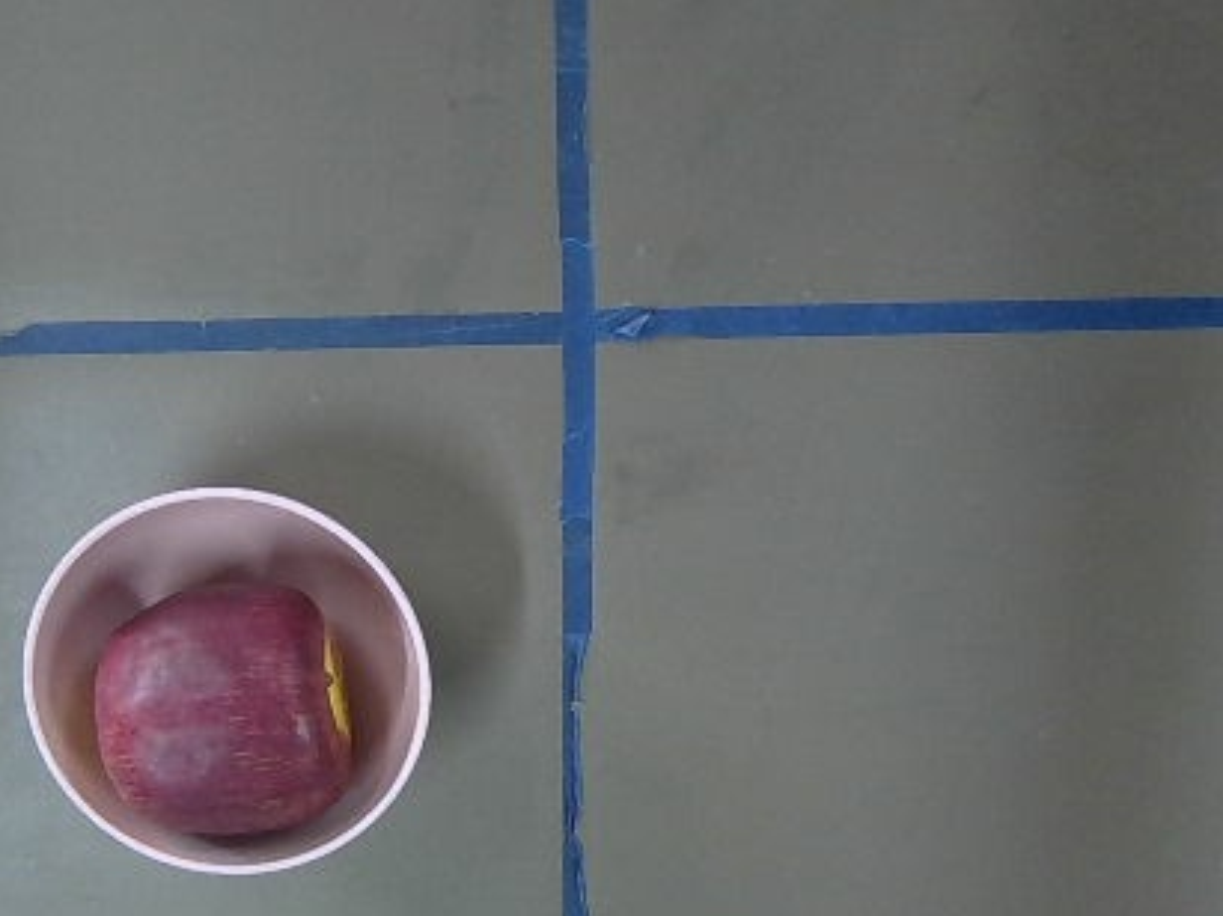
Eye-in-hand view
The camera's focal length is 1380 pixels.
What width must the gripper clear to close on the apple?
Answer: 71 mm
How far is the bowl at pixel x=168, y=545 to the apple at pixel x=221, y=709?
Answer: 70 mm
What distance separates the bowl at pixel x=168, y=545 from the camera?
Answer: 433 mm
